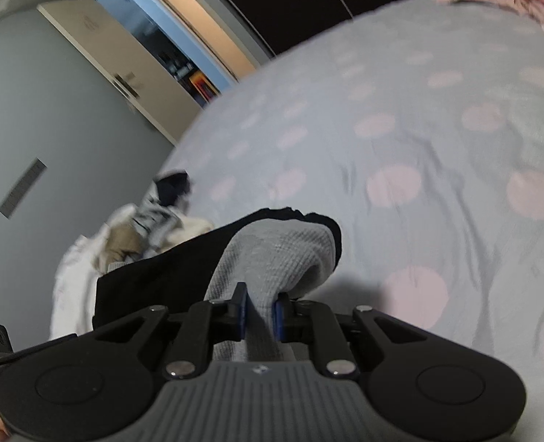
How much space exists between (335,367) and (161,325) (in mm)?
51

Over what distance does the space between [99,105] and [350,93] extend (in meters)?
1.842

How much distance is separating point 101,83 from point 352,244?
215.0cm

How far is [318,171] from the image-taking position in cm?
41.8

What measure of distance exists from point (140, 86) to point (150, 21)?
225.2 centimetres

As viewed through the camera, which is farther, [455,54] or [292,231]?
[455,54]

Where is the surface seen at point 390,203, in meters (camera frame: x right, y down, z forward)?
(0.139, -0.021, 0.297)

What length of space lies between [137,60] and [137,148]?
0.890 m

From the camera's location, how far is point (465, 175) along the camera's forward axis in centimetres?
25.2

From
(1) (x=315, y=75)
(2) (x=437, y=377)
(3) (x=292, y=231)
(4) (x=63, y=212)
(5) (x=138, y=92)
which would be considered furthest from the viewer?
(5) (x=138, y=92)

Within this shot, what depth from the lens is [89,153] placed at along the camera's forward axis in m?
1.488

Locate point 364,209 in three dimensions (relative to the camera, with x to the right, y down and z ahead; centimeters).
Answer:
(11.2, -1.4, 31.5)

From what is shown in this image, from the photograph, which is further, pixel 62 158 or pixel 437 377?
pixel 62 158

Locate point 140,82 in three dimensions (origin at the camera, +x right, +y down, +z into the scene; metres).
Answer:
(-1.052, -1.135, 1.825)

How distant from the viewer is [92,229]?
1.440 m

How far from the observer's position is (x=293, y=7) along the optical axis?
1.686 m

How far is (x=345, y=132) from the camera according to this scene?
44.5cm

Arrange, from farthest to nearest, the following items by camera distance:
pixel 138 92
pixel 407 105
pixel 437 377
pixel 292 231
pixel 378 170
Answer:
1. pixel 138 92
2. pixel 407 105
3. pixel 378 170
4. pixel 292 231
5. pixel 437 377

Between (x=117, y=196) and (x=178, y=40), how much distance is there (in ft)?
8.518

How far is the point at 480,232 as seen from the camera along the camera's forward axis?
0.676 feet

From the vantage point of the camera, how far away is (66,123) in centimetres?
134.3

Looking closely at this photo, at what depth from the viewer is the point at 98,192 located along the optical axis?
4.988 feet

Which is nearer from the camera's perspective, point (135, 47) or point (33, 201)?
point (33, 201)
